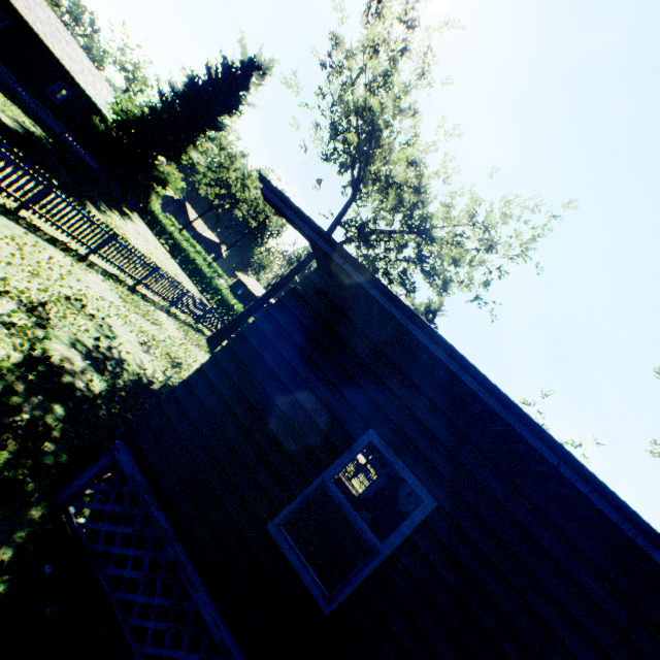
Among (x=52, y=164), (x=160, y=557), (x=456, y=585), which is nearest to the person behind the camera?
(x=456, y=585)

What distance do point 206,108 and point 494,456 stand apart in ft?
123

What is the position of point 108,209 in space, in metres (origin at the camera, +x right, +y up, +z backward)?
(-15.84, 8.60, -23.62)

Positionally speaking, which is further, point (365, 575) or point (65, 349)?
point (65, 349)

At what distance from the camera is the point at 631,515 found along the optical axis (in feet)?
7.26

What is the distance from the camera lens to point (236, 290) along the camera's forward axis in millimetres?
68562

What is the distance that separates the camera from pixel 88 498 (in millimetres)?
4504

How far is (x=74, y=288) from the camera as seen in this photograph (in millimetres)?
9195

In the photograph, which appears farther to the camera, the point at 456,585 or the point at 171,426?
the point at 171,426

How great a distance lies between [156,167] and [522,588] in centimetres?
3951

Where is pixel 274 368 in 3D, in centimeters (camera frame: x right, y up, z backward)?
(-71, -50, -425)

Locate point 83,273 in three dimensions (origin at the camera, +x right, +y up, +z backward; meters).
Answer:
(-7.86, 1.79, -10.50)

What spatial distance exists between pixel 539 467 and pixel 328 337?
261 cm

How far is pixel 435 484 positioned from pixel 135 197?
3596cm

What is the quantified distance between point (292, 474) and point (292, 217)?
288 cm

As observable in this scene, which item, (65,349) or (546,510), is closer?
(546,510)

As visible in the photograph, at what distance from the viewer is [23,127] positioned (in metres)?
19.6

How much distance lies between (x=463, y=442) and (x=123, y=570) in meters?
4.17

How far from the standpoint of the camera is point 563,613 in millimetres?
3098

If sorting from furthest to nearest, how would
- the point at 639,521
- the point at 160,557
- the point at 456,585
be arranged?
the point at 160,557 → the point at 456,585 → the point at 639,521

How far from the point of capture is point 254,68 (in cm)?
3209

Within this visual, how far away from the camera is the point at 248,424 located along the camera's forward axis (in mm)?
4074

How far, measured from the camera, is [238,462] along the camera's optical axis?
3943 millimetres
